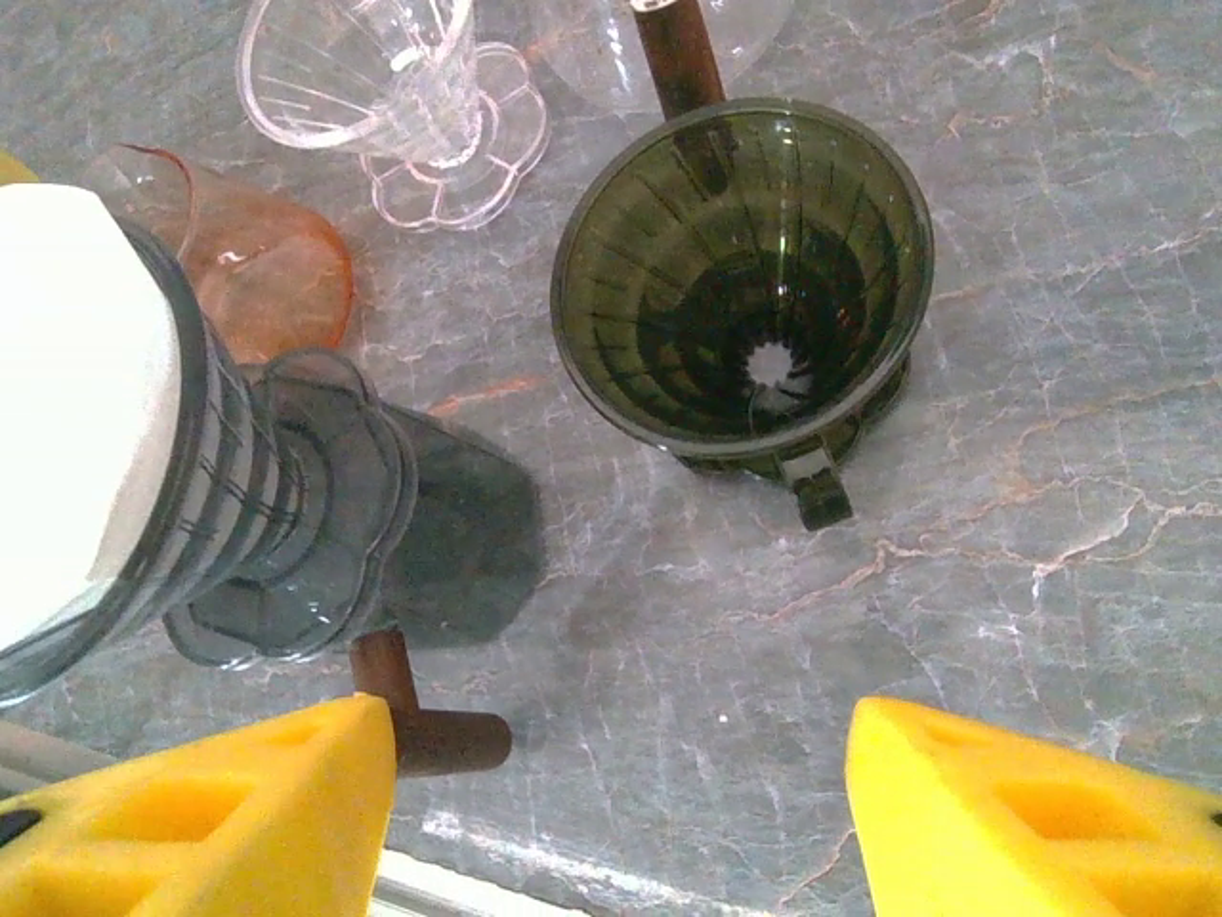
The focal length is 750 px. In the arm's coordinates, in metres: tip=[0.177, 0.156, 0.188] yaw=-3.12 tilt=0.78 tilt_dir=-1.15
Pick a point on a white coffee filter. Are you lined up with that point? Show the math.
White coffee filter: pixel (67, 383)
Where the gripper would land, going straight down: (806, 675)
Error right in the picture ≈ -0.100 m
Error up in the picture ≈ 0.055 m
Picture right, in the arm's axes = (cos(yaw), sin(yaw)) = (cos(-3.12), sin(-3.12)) = (-1.000, -0.022)
Picture up, in the arm's axes = (-sin(yaw), cos(yaw)) = (0.022, -1.000)
Move = error right * picture right + error up * picture up = -0.100 * (-1.000, -0.022) + 0.055 * (0.022, -1.000) = (0.101, -0.053) m
Target = tip + move = (0.177, 0.156) + (0.101, -0.053) = (0.278, 0.103) m
Length of the move = sqrt(0.101^2 + (-0.053)^2) = 0.114 m
Lined up (within 0.02 m)? 0.114 >= 0.02, so no
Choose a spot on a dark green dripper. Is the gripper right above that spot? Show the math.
Dark green dripper: pixel (745, 277)
Where the gripper would land, going straight down: (806, 675)
Error right in the picture ≈ -0.008 m
Error up in the picture ≈ 0.134 m
Picture right, in the arm's axes = (cos(yaw), sin(yaw)) = (cos(-3.12), sin(-3.12)) = (-1.000, -0.022)
Picture up, in the arm's axes = (-sin(yaw), cos(yaw)) = (0.022, -1.000)
Move = error right * picture right + error up * picture up = -0.008 * (-1.000, -0.022) + 0.134 * (0.022, -1.000) = (0.011, -0.134) m
Target = tip + move = (0.177, 0.156) + (0.011, -0.134) = (0.188, 0.022) m
Length of the move = sqrt(0.011^2 + (-0.134)^2) = 0.134 m
Lined up (within 0.02 m)? 0.134 >= 0.02, so no
